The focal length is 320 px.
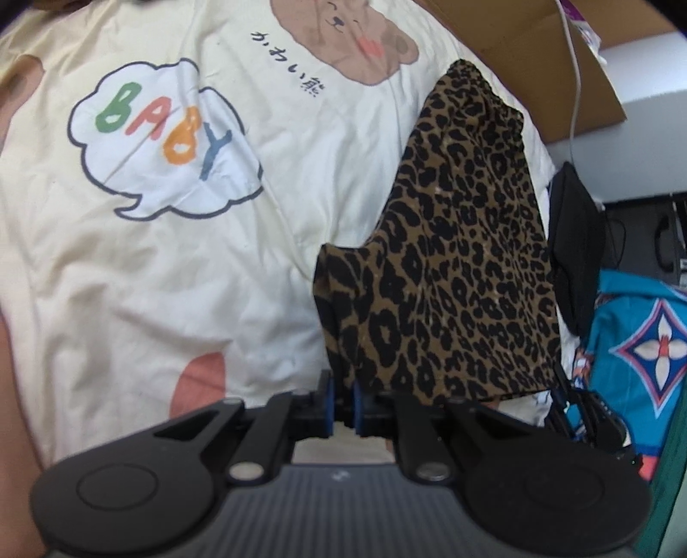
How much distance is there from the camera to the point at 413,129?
0.895 ft

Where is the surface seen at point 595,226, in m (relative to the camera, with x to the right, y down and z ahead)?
(0.530, -0.159, 0.490)

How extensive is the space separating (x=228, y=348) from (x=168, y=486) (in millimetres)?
154

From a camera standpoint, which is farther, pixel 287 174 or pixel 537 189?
pixel 537 189

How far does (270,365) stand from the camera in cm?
21.4

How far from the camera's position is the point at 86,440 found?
0.452ft

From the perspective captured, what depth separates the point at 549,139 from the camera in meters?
0.500

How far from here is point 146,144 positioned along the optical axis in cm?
17.2

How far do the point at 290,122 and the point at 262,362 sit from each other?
193 mm

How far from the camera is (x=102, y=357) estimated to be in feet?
0.504

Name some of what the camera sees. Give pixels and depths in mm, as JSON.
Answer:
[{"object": "cream bedspread", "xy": [150, 274], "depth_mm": 174}, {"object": "leopard-print garment", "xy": [464, 266], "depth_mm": 304}]

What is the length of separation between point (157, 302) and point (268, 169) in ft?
0.415

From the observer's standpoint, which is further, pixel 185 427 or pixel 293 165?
pixel 293 165

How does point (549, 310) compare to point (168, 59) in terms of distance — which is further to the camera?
point (549, 310)

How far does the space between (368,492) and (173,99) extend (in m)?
0.263

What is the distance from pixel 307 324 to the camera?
0.751 ft

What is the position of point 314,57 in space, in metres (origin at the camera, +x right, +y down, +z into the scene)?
(-0.026, -0.241, 0.243)

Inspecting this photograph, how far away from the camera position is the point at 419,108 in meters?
0.308
